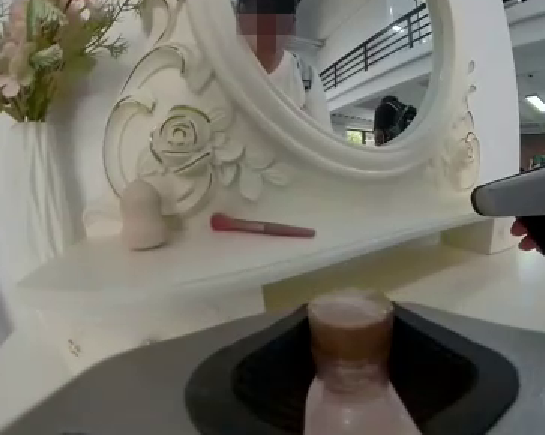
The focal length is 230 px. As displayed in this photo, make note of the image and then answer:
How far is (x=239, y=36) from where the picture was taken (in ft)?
0.71

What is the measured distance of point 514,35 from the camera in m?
1.06

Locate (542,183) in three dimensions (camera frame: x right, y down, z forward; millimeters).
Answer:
(173, -18, 80)

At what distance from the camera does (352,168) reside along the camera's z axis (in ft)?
0.93

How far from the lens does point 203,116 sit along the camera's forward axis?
0.763 feet

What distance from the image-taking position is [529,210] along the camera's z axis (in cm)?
9.3

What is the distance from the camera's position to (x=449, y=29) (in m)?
0.29

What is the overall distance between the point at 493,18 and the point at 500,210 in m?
0.86

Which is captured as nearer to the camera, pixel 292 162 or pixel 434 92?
pixel 292 162

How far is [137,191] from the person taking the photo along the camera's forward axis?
22.9cm

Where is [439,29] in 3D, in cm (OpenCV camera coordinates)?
(33.5, -41.9, 30.7)

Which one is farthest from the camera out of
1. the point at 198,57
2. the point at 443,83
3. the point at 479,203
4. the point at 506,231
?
the point at 443,83

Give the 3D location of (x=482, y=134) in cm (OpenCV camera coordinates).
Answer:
(48.7, -19.7, 36.4)

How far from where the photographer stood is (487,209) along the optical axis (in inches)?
4.77

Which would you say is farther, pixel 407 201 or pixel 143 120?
pixel 407 201

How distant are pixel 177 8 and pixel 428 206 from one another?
1.556 ft

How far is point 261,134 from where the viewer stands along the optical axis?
0.25 meters

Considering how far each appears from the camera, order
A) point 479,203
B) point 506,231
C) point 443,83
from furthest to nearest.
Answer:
point 443,83, point 506,231, point 479,203

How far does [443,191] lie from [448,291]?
22.3cm

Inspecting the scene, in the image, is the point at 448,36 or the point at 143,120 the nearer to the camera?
the point at 143,120

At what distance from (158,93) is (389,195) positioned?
13.16 inches

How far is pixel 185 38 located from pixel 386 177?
0.32 m

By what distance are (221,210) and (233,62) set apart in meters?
0.16
